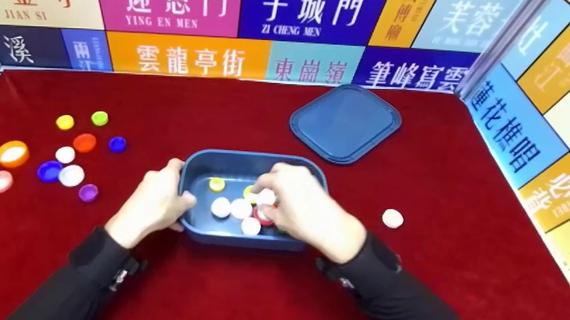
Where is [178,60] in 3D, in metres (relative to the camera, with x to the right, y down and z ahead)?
(-0.263, -0.248, 0.832)

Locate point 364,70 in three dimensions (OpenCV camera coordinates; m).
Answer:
(0.202, -0.230, 0.948)

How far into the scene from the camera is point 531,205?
84.6 centimetres

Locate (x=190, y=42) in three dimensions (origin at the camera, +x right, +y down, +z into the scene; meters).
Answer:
(-0.225, -0.282, 0.805)

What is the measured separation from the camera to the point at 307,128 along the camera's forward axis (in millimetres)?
776

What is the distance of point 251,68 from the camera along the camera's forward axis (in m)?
0.879

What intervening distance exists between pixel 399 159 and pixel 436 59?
346mm

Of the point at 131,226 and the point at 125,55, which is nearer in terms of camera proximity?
the point at 131,226

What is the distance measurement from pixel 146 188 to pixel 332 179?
36.1 cm

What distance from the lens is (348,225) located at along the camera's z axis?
1.549 ft

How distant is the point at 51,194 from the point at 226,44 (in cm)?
50.5

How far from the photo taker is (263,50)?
85.1 centimetres

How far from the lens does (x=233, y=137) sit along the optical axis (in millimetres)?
736

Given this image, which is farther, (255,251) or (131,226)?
(255,251)

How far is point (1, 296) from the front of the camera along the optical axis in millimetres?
455

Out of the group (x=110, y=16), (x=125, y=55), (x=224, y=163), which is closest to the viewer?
(x=224, y=163)

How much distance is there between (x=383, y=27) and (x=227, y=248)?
24.23 inches

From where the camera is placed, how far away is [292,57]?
880 millimetres

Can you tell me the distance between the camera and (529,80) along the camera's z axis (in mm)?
859

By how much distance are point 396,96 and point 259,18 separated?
380 mm

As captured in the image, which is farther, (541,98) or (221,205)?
(541,98)

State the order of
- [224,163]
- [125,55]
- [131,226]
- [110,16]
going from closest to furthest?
[131,226] → [224,163] → [110,16] → [125,55]

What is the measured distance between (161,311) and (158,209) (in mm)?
157
